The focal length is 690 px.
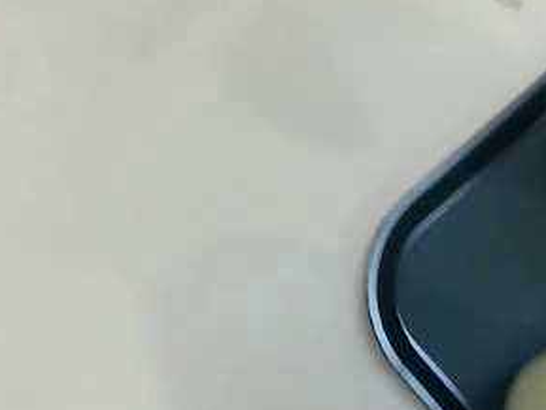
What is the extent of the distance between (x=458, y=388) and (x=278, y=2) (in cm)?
20.6

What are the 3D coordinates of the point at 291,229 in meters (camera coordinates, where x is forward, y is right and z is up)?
(0.313, 0.009, -0.011)

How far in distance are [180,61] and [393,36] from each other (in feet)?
0.349

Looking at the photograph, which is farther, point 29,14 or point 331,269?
point 29,14

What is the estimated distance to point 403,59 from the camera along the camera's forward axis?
33.2 cm

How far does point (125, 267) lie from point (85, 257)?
0.020 m

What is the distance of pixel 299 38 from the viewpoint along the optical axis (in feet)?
1.103

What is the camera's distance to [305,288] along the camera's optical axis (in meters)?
0.306

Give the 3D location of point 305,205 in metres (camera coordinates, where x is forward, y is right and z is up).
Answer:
(0.315, 0.015, 0.000)

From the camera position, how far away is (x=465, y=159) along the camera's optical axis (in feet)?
1.018

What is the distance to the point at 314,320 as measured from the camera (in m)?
0.303

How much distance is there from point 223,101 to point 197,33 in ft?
0.133

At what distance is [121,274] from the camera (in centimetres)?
31.0

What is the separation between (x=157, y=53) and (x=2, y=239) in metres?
0.119

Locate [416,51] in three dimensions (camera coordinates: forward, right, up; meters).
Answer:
(0.333, 0.071, 0.077)

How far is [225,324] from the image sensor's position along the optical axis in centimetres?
30.3

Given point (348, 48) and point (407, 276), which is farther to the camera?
point (348, 48)

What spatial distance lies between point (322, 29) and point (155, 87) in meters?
0.087

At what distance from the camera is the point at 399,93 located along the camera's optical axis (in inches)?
12.90

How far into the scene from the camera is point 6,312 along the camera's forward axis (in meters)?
0.307
